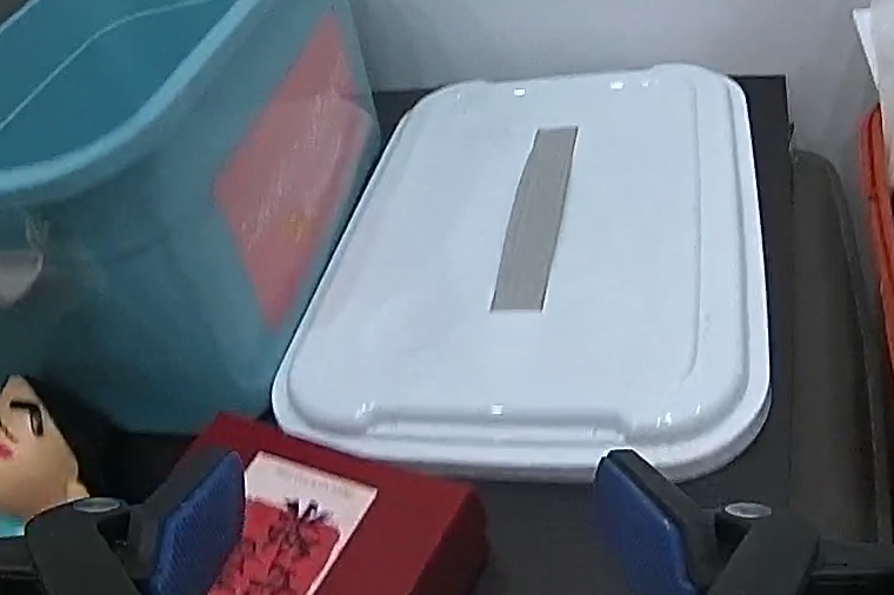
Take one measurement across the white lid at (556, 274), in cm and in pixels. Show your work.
Real span ≈ 19.8 cm
Edges: (320, 283), (763, 268)
Span in pixels = sqrt((763 - 320)^2 + (283 - 268)^2) = 443 px
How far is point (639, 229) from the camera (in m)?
0.38
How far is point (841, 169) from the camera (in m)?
0.51
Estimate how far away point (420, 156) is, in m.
0.47
